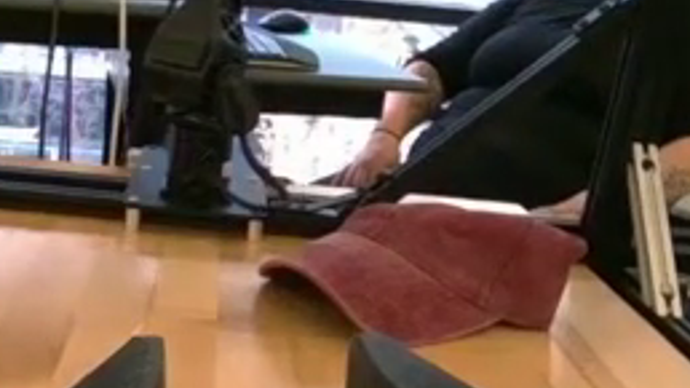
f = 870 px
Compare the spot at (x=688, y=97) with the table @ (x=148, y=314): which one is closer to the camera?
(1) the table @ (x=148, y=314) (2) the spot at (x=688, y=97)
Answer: 1
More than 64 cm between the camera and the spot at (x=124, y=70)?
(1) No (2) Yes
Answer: 2
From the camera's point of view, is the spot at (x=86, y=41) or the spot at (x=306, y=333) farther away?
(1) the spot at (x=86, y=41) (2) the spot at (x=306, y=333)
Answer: 1
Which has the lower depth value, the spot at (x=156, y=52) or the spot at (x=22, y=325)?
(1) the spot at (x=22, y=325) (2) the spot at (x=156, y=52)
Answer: 1
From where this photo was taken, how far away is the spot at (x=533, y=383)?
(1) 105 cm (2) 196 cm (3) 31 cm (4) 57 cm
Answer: 4
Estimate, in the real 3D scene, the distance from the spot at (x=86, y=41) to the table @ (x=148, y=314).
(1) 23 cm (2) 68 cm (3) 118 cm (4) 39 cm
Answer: 2
